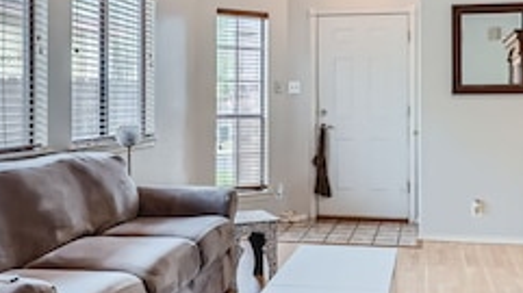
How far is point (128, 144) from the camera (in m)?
3.994
